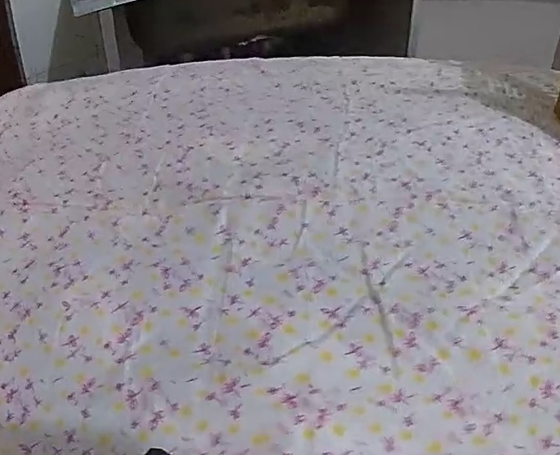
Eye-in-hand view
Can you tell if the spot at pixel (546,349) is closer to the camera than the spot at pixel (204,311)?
yes
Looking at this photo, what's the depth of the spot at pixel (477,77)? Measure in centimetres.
37.3 centimetres
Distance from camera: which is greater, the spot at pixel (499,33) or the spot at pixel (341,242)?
the spot at pixel (499,33)
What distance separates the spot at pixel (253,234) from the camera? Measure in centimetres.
23.4 centimetres
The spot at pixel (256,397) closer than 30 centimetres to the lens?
yes
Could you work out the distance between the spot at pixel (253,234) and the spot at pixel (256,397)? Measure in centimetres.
8.6 centimetres
